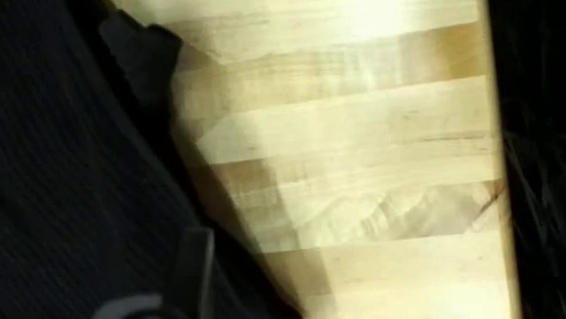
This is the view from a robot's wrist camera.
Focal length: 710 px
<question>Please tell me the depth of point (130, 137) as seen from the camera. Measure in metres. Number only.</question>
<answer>0.348</answer>
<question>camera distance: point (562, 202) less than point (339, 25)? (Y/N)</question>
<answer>N</answer>
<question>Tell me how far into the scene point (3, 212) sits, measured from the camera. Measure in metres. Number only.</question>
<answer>0.397</answer>
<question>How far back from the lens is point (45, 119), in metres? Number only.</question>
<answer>0.382</answer>
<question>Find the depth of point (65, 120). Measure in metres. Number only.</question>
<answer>0.376</answer>
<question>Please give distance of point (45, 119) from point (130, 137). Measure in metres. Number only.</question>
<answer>0.063</answer>
